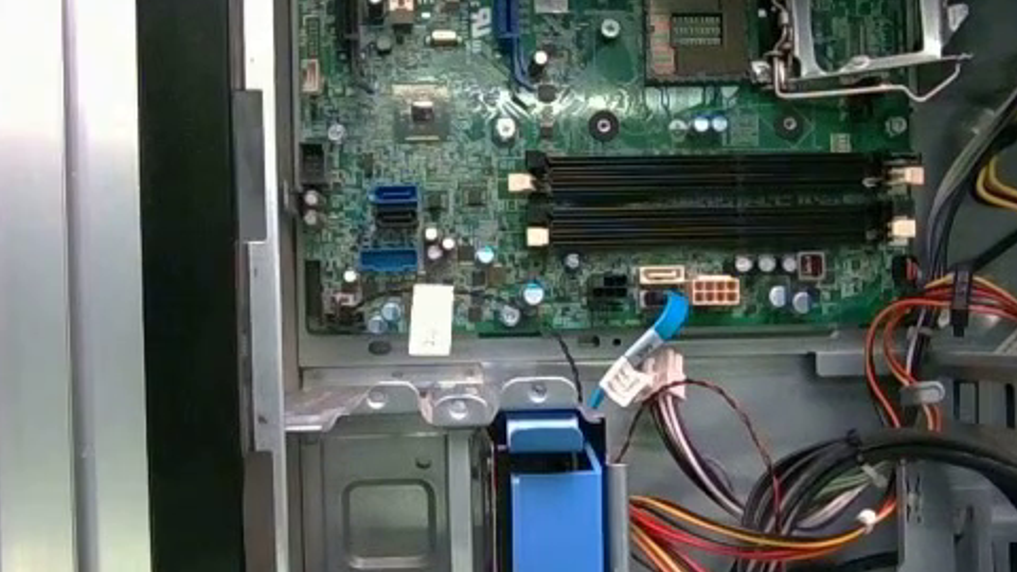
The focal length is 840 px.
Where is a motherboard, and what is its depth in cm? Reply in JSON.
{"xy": [549, 130], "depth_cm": 32.9}
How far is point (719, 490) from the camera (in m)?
0.310
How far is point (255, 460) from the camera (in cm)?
17.7
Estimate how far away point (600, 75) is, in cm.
33.3
